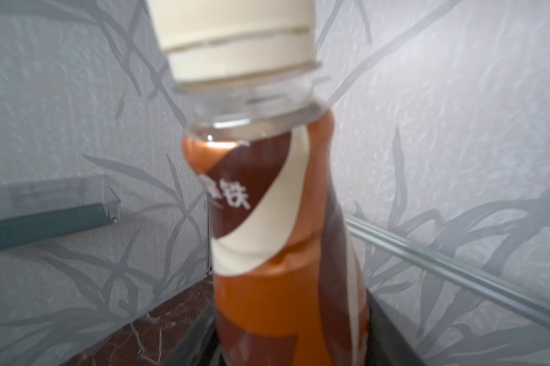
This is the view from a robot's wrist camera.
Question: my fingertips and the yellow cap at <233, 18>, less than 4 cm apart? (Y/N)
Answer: N.

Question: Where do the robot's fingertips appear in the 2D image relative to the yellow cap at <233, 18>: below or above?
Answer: Below.

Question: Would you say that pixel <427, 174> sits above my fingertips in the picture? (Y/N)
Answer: Y.

